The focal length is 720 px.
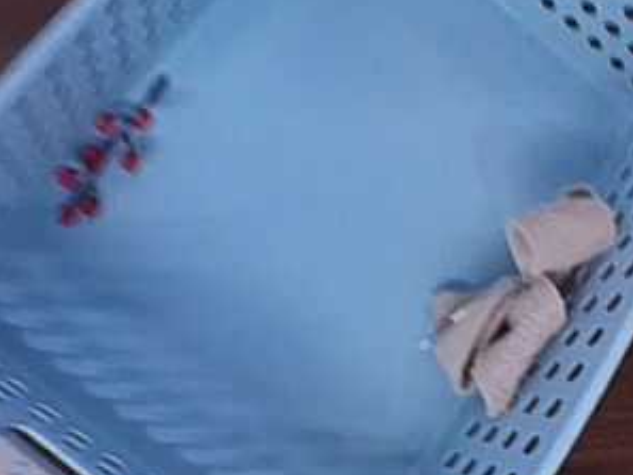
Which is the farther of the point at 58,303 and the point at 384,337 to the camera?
the point at 384,337

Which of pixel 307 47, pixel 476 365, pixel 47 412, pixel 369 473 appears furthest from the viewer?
pixel 307 47

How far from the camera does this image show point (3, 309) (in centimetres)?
26.8

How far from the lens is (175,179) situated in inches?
11.44

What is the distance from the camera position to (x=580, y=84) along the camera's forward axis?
13.11 inches

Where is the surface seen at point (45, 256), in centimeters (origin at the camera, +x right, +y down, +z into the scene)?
(-10.8, 0.9, 27.5)

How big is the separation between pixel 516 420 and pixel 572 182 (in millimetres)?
128

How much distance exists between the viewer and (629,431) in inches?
12.31

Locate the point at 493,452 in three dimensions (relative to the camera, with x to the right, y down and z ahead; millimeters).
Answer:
(62, 78, 247)

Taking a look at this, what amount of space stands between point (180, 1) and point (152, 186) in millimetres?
75

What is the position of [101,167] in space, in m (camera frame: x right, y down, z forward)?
(-0.087, -0.028, 0.284)

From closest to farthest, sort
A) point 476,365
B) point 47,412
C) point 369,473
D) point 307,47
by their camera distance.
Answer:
1. point 47,412
2. point 476,365
3. point 369,473
4. point 307,47

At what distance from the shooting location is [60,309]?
0.894ft

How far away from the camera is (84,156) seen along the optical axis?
280mm

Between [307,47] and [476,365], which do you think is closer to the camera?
[476,365]

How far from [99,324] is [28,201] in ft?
0.181

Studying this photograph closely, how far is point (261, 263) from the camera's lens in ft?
0.957

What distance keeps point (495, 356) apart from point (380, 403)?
2.23 inches

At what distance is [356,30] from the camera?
316 mm

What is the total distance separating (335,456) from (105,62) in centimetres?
17.6

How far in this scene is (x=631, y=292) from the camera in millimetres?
236

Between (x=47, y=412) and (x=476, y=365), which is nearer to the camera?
(x=47, y=412)

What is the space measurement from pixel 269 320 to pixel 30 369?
3.80 inches
